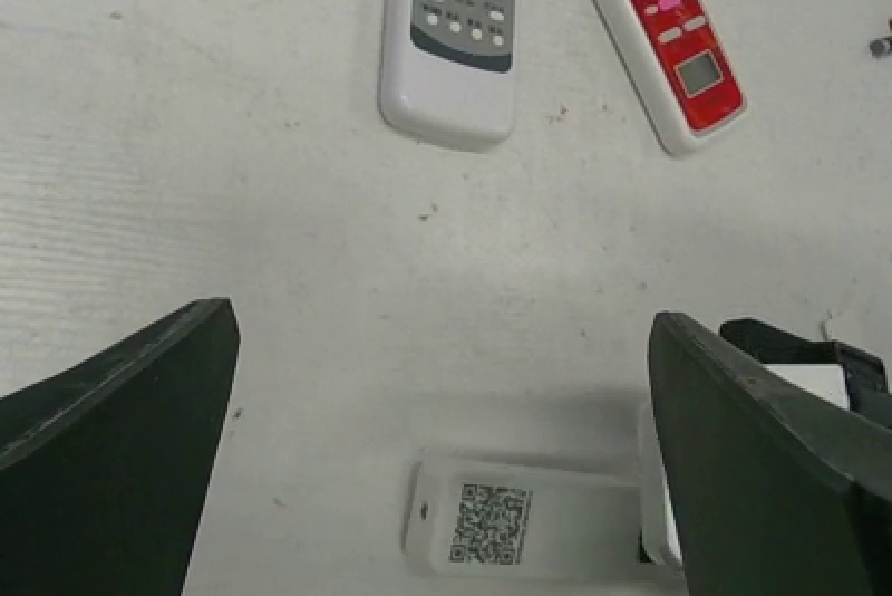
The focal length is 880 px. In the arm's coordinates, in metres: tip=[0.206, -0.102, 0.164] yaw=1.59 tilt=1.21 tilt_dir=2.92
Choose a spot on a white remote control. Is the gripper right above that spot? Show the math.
White remote control: at (444, 83)
Going straight down, the gripper lands at: (199, 381)
Gap right in the image ≈ 0.076 m
Gap up in the image ≈ 0.113 m
Image right, in the arm's axes = (cos(yaw), sin(yaw)) = (cos(1.59), sin(1.59)) = (-0.019, 1.000)
Image up, in the arm's axes = (-sin(yaw), cos(yaw)) = (-1.000, -0.019)
Move = gap right × image right + gap up × image up = 0.076 × (-0.019, 1.000) + 0.113 × (-1.000, -0.019) = (-0.114, 0.074) m
Target = tip + move = (0.206, -0.102) + (-0.114, 0.074) = (0.092, -0.028) m
Length of the move = √((-0.114)² + 0.074²) = 0.136 m
Lined up (within 0.02 m)? 0.136 ≥ 0.02, so no
